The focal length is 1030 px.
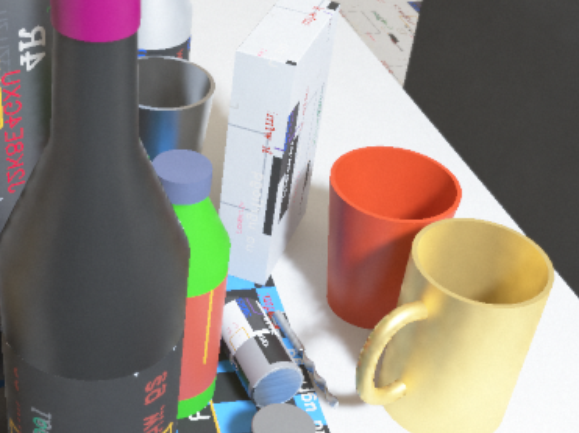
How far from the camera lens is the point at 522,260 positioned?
0.59m

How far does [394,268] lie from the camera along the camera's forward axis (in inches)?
24.64

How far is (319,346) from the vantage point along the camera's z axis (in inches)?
25.46

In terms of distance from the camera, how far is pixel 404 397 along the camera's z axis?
590mm

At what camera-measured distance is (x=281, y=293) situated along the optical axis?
683mm

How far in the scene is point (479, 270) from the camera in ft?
2.00

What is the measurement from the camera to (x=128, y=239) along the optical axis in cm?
37.3

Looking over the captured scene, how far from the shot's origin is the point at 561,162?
101.9 centimetres

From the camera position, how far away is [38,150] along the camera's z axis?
1.833 feet
